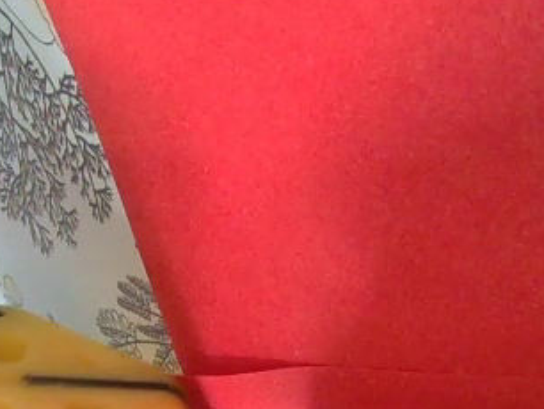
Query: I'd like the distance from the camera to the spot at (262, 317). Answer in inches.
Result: 3.4 inches.
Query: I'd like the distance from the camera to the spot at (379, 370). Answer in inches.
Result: 2.9 inches.
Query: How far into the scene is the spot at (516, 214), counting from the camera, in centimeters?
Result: 5.6 centimeters.
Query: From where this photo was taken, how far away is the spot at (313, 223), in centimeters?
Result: 7.4 centimeters.
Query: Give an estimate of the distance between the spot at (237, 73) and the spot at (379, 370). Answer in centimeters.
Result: 3.5 centimeters.
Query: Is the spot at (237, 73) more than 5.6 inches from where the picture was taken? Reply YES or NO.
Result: NO.
